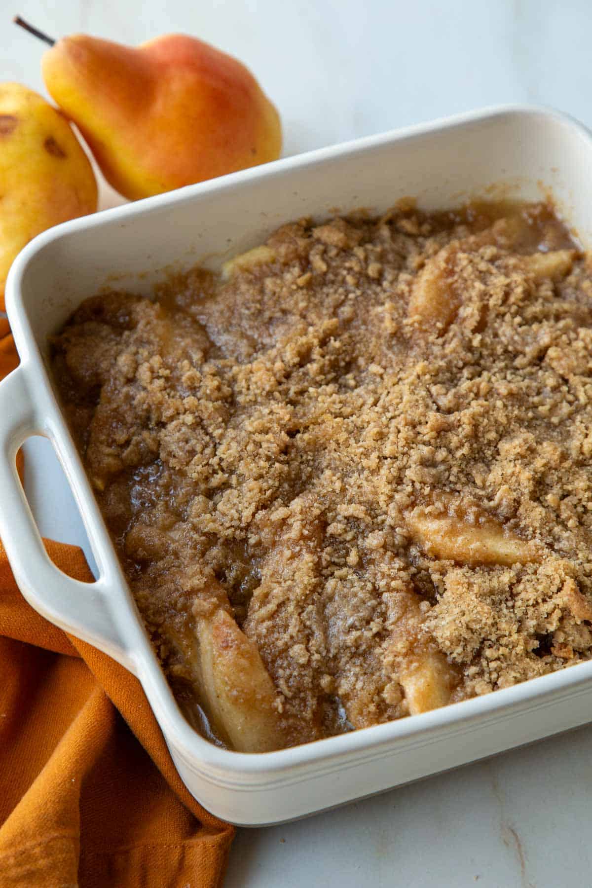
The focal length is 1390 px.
1. how wide the red blushed pear at pixel [163, 110] is, in inches? Return JSON.
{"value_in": 2.6}
2. How long do you think the red blushed pear at pixel [163, 110] is, in inches? Return JSON.
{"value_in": 3.8}
3. What depth does the camera see the red blushed pear at pixel [163, 110] at, in inches? Return JSON.
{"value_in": 21.3}
